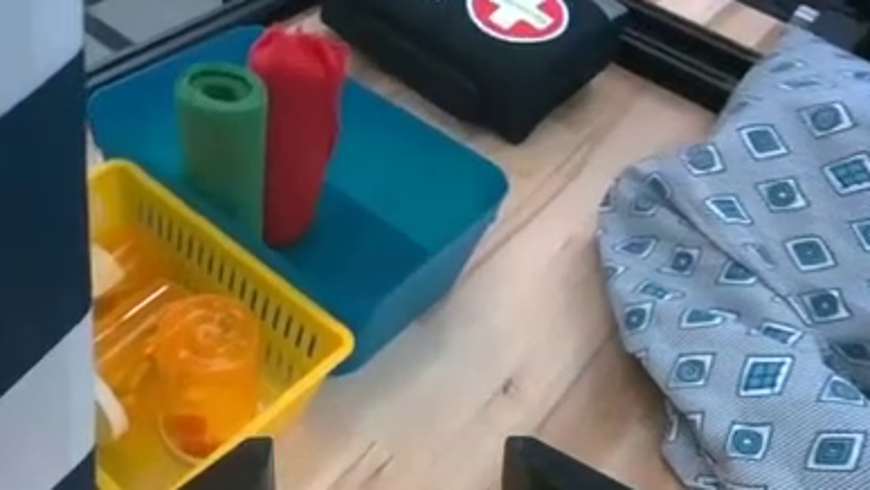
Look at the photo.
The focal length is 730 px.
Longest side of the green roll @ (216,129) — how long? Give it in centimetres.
Maybe 6.4 centimetres.
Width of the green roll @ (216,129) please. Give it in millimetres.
Looks like 37 millimetres.
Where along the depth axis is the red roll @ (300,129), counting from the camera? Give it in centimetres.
Depth: 34.3 centimetres.
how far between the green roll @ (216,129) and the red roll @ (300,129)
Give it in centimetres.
It's about 4.9 centimetres.
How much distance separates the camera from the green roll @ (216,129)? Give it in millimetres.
309 millimetres or so.
